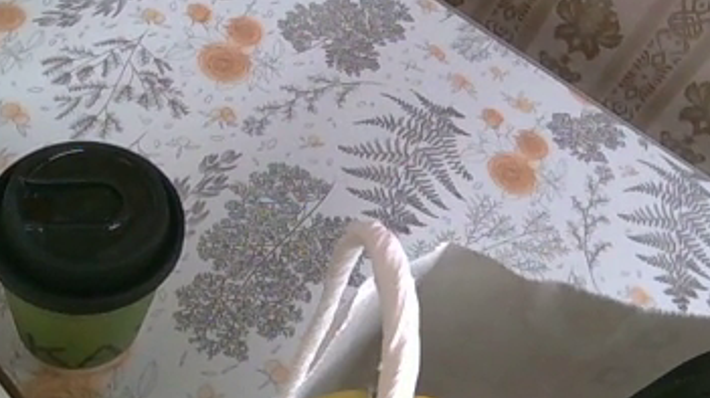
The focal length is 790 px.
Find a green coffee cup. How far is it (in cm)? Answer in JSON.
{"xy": [81, 225], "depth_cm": 34.5}
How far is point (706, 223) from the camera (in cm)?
65.1
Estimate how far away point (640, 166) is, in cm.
67.0
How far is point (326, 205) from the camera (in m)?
0.546
